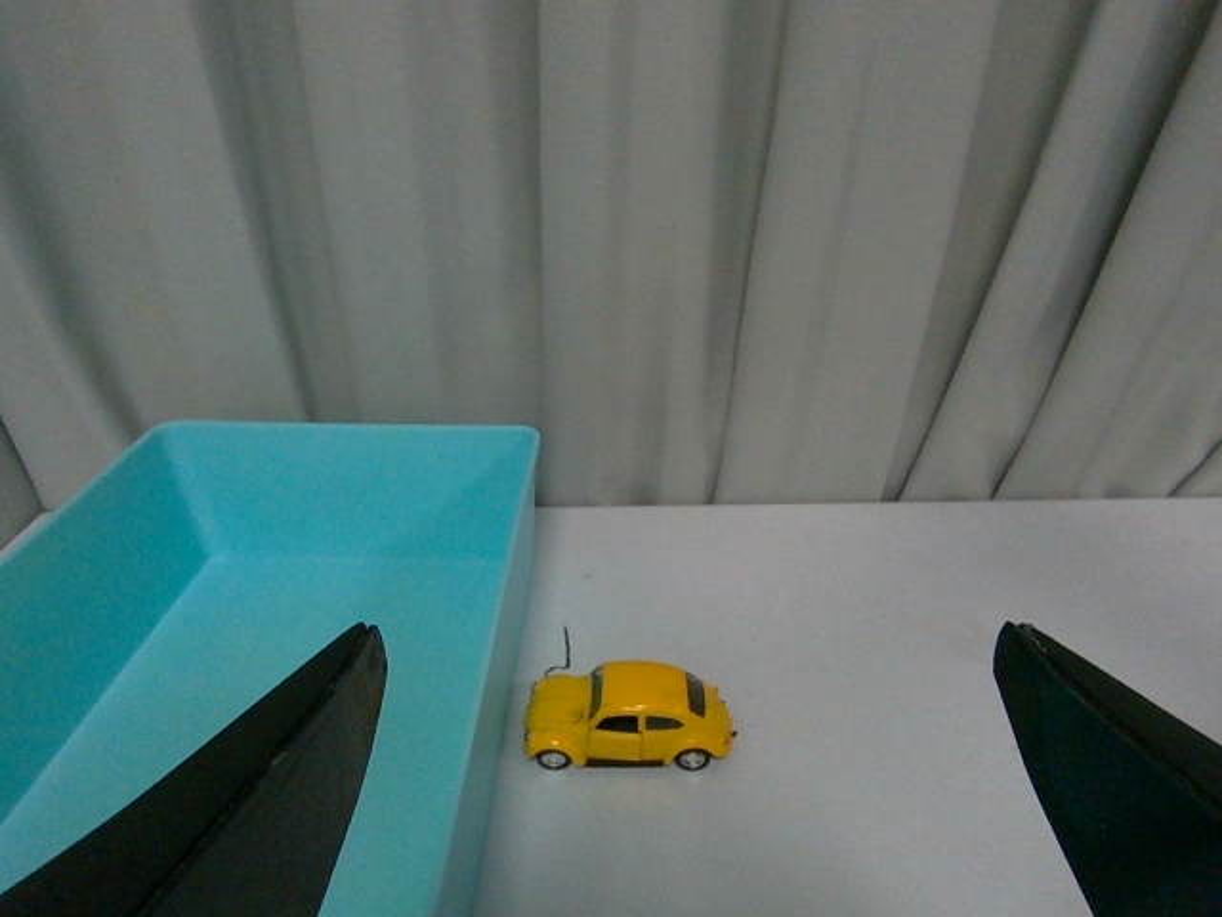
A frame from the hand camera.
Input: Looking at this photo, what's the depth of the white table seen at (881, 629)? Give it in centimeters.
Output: 46.9 cm
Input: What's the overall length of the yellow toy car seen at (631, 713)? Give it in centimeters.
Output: 10.2 cm
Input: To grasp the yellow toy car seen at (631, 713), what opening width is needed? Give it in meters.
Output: 0.050 m
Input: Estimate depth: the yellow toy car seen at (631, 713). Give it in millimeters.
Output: 364 mm
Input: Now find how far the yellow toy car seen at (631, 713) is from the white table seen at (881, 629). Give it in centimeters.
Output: 19.0 cm
